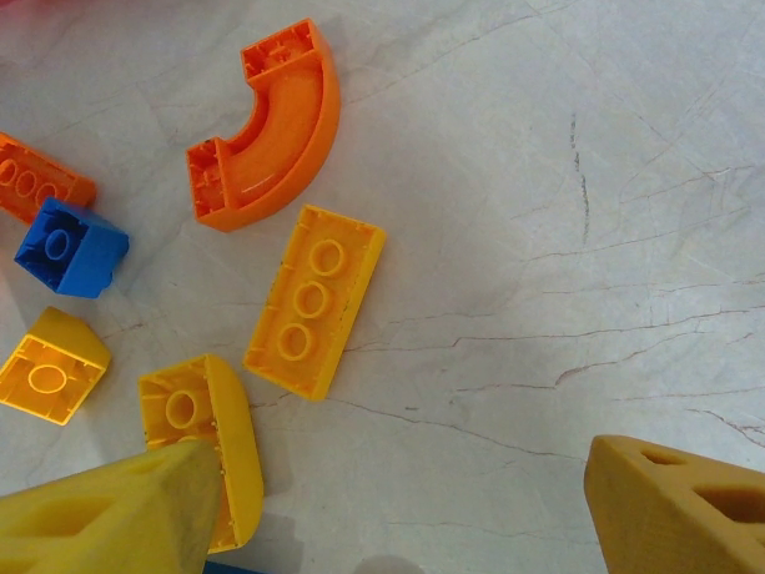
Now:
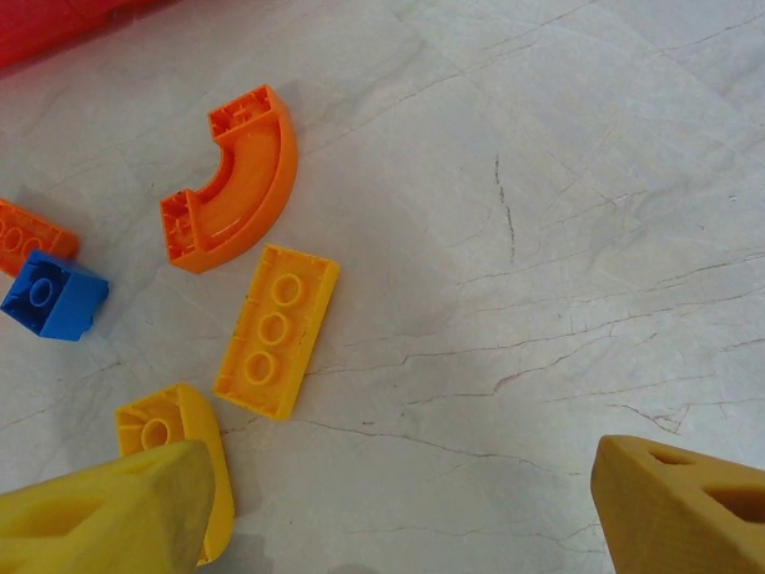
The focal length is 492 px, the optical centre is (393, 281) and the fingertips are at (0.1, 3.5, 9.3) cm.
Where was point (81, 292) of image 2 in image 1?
[100, 246]
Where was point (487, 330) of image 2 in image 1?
[552, 315]
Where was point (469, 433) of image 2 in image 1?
[525, 428]
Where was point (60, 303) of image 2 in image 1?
[78, 257]
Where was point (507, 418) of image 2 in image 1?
[569, 415]
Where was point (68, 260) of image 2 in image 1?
[85, 209]
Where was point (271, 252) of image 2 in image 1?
[310, 214]
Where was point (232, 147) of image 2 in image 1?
[267, 92]
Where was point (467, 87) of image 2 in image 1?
[542, 32]
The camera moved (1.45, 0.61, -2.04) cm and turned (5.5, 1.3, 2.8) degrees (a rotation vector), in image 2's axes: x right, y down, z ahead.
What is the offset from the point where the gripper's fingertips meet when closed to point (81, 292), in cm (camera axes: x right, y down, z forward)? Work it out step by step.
In image 1: (100, 246)
Lens distortion: small
Without the rotation = (100, 246) rotated by (-5.5, -1.3, -2.8) degrees = (85, 308)
Shift in y = 308 - 292 = 16 px
Pixels from centre = 308 - 281 = 27 px
Depth = (focal length * move down - pixels from centre * move ahead) / shift = (492 * 0.61 - 27 * (-2.04)) / 16 = (300.12 - (-55.08)) / 16 = 355.2 / 16 = 22.2 cm
Right of the camera = (x - centre x) * depth / focal length = (81 - 393) * 22.2 / 492 = -14.1 cm
Down from the camera = (y - centre y) * depth / focal length = (292 - 281) * 22.2 / 492 = 0.5 cm
Offset = (right, down, depth) - fingertips = (-14.1, 0.5, 22.2) - (0.1, 3.5, 9.3) = (-14.2, -3.0, 12.9) cm
Between the fingers? no
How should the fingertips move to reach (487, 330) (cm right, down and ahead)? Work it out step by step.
In image 1: (552, 315)
Lens distortion: small
Without the rotation = (552, 315) rotated by (-5.5, -1.3, -2.8) degrees = (544, 355)
Shift in x = 544 - 487 = 57 px
Pixels from centre = 544 - 393 = 151 px
Depth = (focal length * move right - pixels from centre * move ahead) / shift = (492 * 1.45 - 151 * (-2.04)) / 57 = (713.4 - (-308.04)) / 57 = 1021.44 / 57 = 17.9 cm
Right of the camera = (x - centre x) * depth / focal length = (487 - 393) * 17.9 / 492 = 3.4 cm
Down from the camera = (y - centre y) * depth / focal length = (330 - 281) * 17.9 / 492 = 1.8 cm
Offset = (right, down, depth) - fingertips = (3.4, 1.8, 17.9) - (0.1, 3.5, 9.3) = (3.3, -1.7, 8.6) cm
Between the fingers? no
